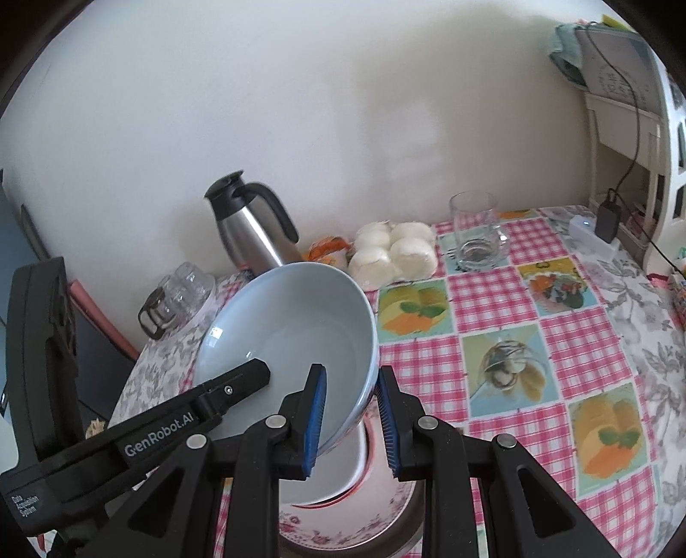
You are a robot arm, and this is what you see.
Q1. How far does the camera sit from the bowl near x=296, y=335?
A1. 16.8 centimetres

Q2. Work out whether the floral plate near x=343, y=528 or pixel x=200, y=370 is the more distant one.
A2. The floral plate near x=343, y=528

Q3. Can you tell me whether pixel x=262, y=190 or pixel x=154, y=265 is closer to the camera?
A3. Pixel x=262, y=190

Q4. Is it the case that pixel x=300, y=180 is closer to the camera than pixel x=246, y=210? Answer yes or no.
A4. No

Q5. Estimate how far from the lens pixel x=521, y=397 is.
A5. 24.3 centimetres

